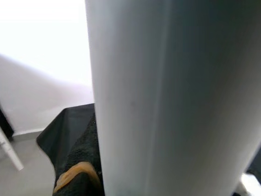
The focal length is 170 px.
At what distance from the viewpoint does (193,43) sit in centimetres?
3.3

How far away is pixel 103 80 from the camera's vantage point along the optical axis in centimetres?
4.5

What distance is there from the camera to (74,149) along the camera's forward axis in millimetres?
67

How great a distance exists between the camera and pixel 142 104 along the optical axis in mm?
42

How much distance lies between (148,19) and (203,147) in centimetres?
3.5

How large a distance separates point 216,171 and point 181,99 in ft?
0.105

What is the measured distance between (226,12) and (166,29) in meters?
0.011

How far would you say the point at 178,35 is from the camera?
3.2 centimetres

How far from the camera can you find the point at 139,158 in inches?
1.96

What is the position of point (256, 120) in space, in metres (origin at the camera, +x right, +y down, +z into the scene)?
(0.031, 0.006, 0.041)

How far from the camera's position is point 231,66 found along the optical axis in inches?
1.35

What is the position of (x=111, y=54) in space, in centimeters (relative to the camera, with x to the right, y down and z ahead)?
(-0.5, -1.0, 3.9)

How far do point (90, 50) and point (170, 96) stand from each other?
0.025 m

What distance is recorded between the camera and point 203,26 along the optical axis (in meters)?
0.031

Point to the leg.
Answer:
(171, 98)
